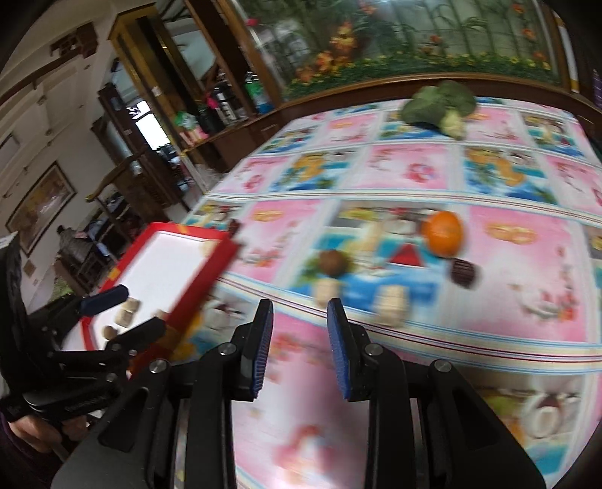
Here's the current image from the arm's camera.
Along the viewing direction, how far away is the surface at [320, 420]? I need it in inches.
4.6 inches

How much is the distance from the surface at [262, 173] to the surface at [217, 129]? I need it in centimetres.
147.2 centimetres

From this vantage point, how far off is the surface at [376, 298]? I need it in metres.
0.164 metres

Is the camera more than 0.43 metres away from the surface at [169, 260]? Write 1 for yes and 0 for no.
0

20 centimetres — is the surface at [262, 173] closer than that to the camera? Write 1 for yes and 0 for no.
0

